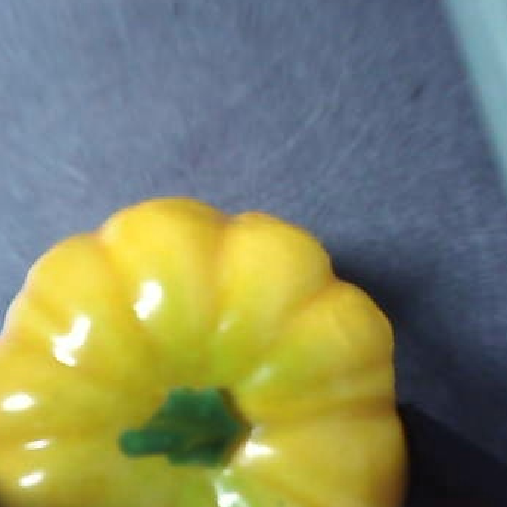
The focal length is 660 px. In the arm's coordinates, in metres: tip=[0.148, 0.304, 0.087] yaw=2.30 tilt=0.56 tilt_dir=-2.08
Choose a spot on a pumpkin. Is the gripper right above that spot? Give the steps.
Pumpkin: pixel (190, 407)
Going straight down, the gripper lands at: (192, 431)
Gap right in the picture ≈ 0.005 m
Gap up in the picture ≈ 0.005 m
Picture right, in the arm's axes = (cos(yaw), sin(yaw)) = (cos(2.30), sin(2.30)) = (-0.666, 0.746)
Picture up, in the arm's axes = (-sin(yaw), cos(yaw)) = (-0.746, -0.666)
Move = gap right · picture right + gap up · picture up = 0.005 · (-0.666, 0.746) + 0.005 · (-0.746, -0.666) = (-0.007, 0.000) m
New position = tip + move = (0.148, 0.304) + (-0.007, 0.000) = (0.141, 0.304) m
Distance to move = √((-0.007)² + 0.000²) = 0.007 m
Lined up (within 0.02 m)? 0.007 < 0.02, so yes
